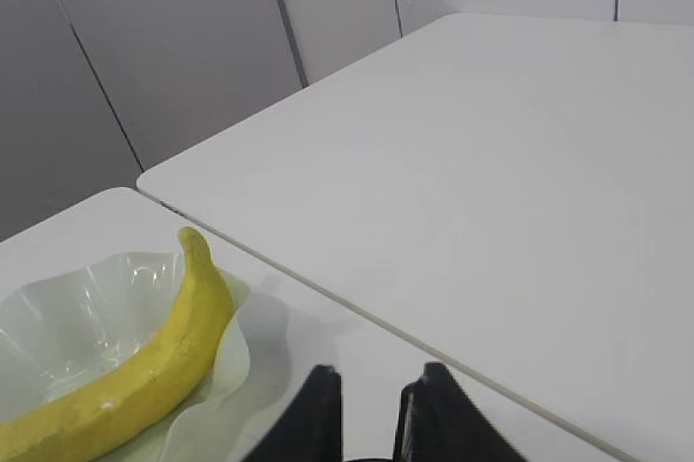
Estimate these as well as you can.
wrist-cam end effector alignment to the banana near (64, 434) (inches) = 7 to the left; 6 down
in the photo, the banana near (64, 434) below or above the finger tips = below
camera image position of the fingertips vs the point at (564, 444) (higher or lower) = higher
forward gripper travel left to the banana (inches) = 6
